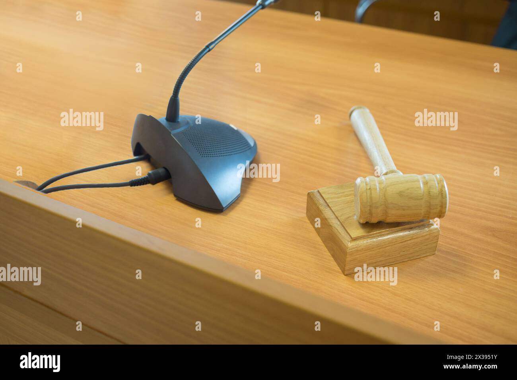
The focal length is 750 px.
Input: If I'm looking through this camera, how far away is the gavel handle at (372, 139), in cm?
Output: about 90.1cm
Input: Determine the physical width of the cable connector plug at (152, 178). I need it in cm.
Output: about 1.5cm
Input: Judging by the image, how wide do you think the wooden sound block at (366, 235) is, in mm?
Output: about 89mm
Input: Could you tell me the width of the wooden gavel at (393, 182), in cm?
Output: about 9.0cm
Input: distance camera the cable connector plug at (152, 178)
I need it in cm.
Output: about 83.7cm
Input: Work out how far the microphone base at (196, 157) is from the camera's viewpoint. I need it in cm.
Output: about 81.4cm
